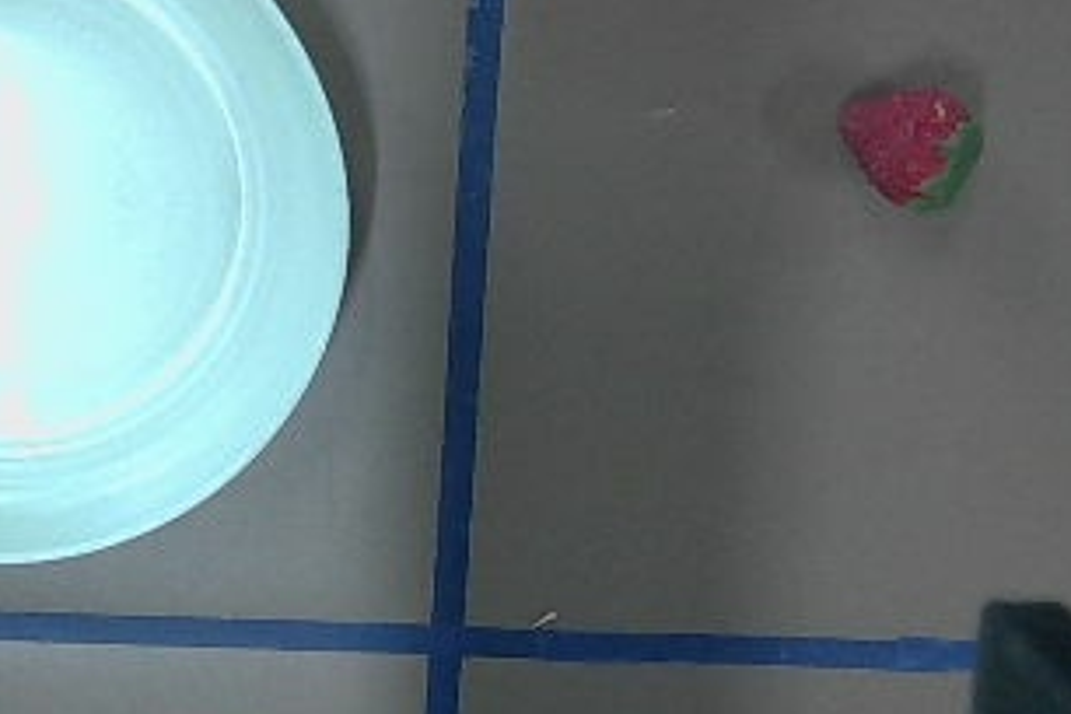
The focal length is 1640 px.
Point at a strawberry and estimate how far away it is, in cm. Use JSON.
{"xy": [918, 141], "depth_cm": 42.9}
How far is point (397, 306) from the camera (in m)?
0.468
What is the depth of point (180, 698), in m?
0.499
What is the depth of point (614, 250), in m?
0.464
